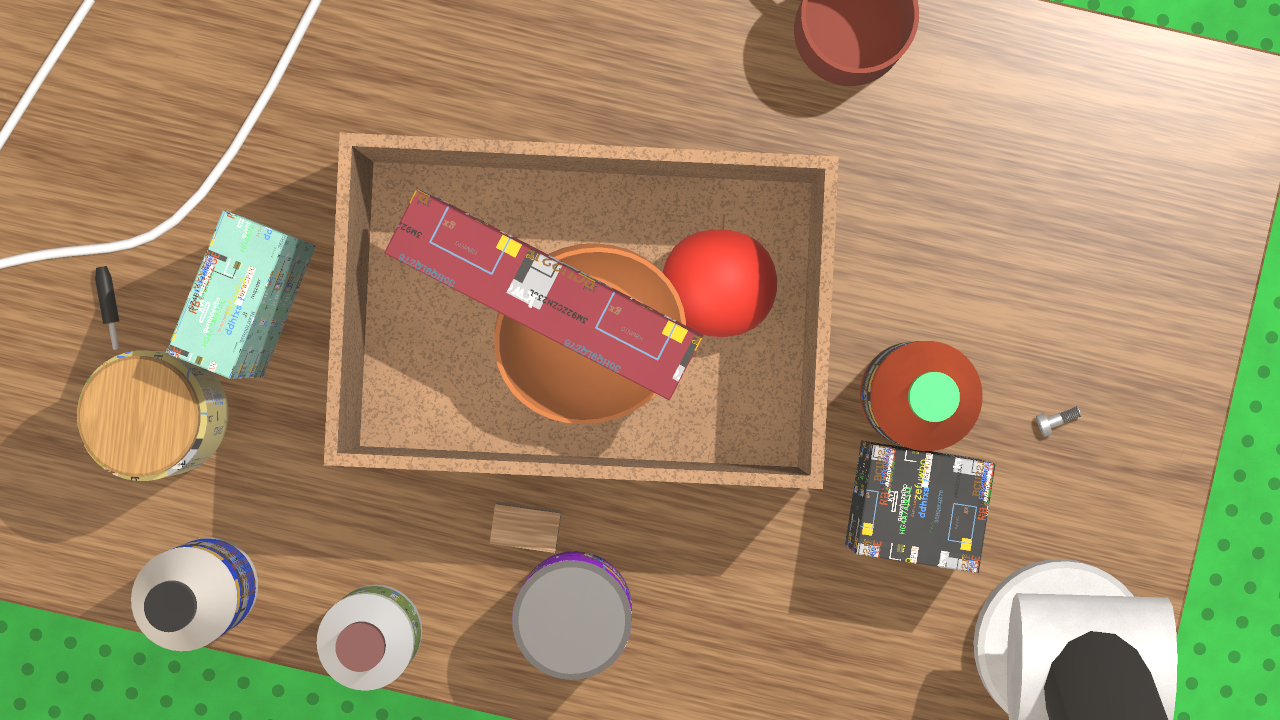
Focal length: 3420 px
What depth would a depth sensor at the camera report for the plug at (107,301) in meters? 2.21 m
What's the straight distance from the plug at (107,301) over to the box at (920,506) in meters? 0.54 m
depth from camera for the bolt at (1056,420)
(Unit: meters) 2.21 m
Depth estimate for pixel (506,299), please. (Unit: meters) 2.08 m
What's the camera depth reading for the can at (573,615) in meters? 2.11 m
Which has more distance from the camera: pixel (834,11) or pixel (233,659)? pixel (233,659)
Quick one: depth of the box at (920,506) in meters? 2.10 m
